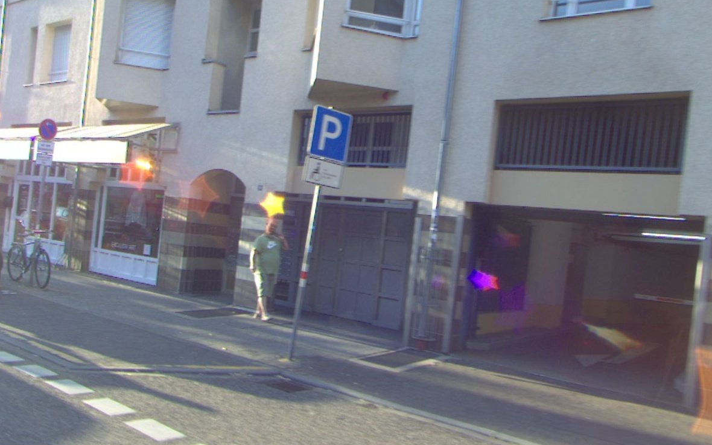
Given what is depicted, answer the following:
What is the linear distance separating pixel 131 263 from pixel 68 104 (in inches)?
191

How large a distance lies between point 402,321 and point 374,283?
97 centimetres

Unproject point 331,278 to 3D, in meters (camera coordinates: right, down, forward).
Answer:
(-0.51, 1.12, 12.36)

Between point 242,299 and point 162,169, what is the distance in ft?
12.5

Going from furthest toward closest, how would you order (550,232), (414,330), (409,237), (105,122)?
(105,122) → (550,232) → (409,237) → (414,330)

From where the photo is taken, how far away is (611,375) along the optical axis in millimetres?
8895

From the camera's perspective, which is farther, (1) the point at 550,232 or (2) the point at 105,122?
(2) the point at 105,122

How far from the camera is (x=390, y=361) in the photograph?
8.27 metres

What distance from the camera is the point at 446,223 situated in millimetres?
9278

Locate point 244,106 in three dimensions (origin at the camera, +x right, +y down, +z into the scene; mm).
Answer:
(-2269, -2244, 12151)

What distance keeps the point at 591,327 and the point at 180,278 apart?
33.2 ft

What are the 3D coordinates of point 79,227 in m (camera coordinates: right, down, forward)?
(-7.15, 0.13, 15.34)

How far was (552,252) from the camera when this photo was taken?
13068 mm

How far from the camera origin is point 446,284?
9.18 m

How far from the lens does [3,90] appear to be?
18.4 meters

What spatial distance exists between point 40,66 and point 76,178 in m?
3.99

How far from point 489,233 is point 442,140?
199cm

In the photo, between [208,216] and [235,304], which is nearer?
[235,304]

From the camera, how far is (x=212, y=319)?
1022cm

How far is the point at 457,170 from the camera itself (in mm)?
9261

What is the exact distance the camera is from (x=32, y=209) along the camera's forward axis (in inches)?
687

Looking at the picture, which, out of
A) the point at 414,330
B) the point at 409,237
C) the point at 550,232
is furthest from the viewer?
the point at 550,232

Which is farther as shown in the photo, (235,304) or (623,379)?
(235,304)
